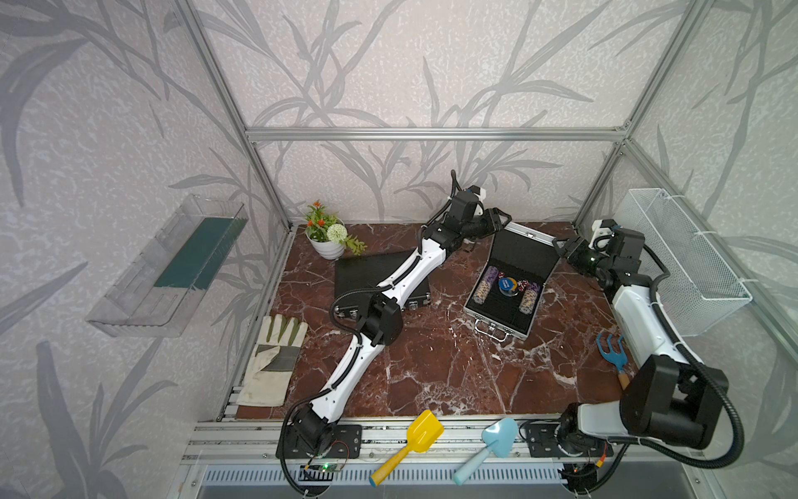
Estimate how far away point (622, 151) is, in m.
0.976
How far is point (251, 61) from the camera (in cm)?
81.7
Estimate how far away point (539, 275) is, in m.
0.996
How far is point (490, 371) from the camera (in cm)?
86.4
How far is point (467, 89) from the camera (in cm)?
87.9
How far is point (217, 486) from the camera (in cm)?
70.5
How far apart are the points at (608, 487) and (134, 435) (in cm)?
101.7
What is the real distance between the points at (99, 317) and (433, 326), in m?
0.747
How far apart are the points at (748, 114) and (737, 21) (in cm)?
20.6
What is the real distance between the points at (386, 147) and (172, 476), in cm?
103.0
